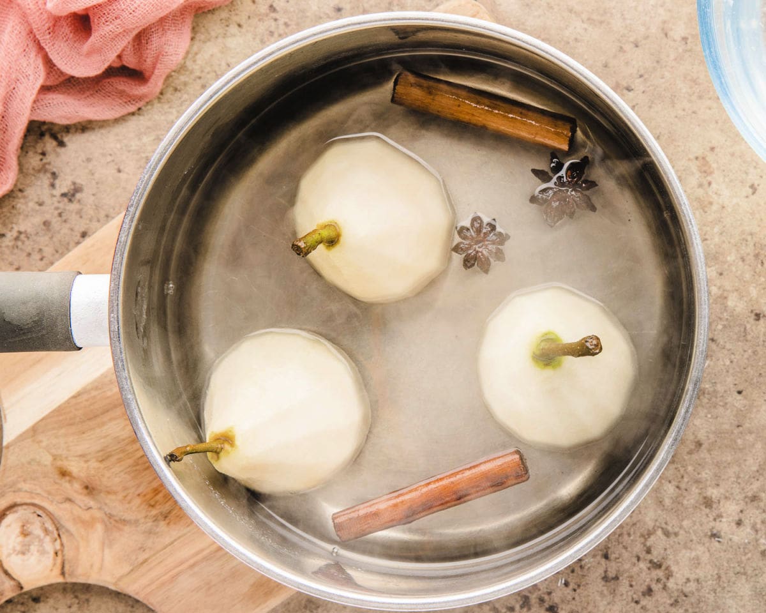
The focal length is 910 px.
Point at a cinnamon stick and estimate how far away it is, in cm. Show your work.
Location: (432, 495)
Edge pixels: (336, 529), (525, 463)
Size in pixels = √((525 − 336)² + (529 − 463)²) = 200 px
Actual size ≈ 7.6 cm
Depth = focal length × actual size ÷ size in pixels = 910 × 7.6 ÷ 200 = 34.6 cm
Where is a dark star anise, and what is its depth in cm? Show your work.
Location: (563, 189)
Edge pixels: (547, 222), (585, 156)
Size in pixels = √((585 − 547)² + (222 − 156)²) = 76 px
Actual size ≈ 2.9 cm
Depth = focal length × actual size ÷ size in pixels = 910 × 2.9 ÷ 76 = 34.7 cm
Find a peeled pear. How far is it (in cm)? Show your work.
Location: (283, 411)
Edge pixels: (171, 460), (359, 376)
Size in pixels = √((359 − 171)² + (460 − 376)²) = 206 px
Actual size ≈ 7.6 cm
Depth = focal length × actual size ÷ size in pixels = 910 × 7.6 ÷ 206 = 33.6 cm
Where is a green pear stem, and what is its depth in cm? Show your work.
Location: (567, 348)
Edge pixels: (532, 354), (600, 345)
Size in pixels = √((600 − 532)² + (354 − 345)²) = 69 px
Actual size ≈ 2.2 cm
Depth = focal length × actual size ÷ size in pixels = 910 × 2.2 ÷ 69 = 29.0 cm
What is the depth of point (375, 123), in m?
0.352
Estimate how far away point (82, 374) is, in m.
0.338
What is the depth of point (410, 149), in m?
0.349
